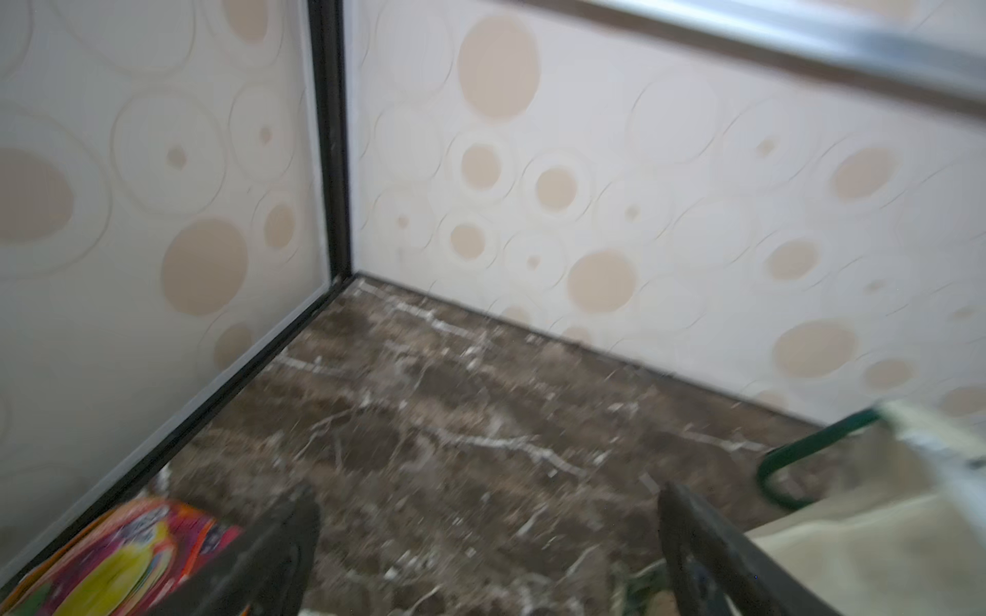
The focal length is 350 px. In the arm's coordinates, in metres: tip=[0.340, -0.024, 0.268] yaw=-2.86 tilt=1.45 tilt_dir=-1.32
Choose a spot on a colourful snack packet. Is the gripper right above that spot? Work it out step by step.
Colourful snack packet: at (123, 560)
Spot straight below the gripper: below the picture
Error right in the picture ~ -0.210 m
Error up in the picture ~ 0.055 m
Picture right, in the arm's axes = (cos(yaw), sin(yaw)) = (cos(-2.86), sin(-2.86)) = (-0.961, -0.278)
Picture up, in the arm's axes = (-sin(yaw), cos(yaw)) = (0.278, -0.961)
Move = error right * picture right + error up * picture up = -0.210 * (-0.961, -0.278) + 0.055 * (0.278, -0.961) = (0.217, 0.006) m
Target = tip + move = (0.340, -0.024) + (0.217, 0.006) = (0.557, -0.018) m
Distance to move = sqrt(0.217**2 + 0.006**2) = 0.217 m
Lined up (within 0.02 m)? 0.217 >= 0.02, so no
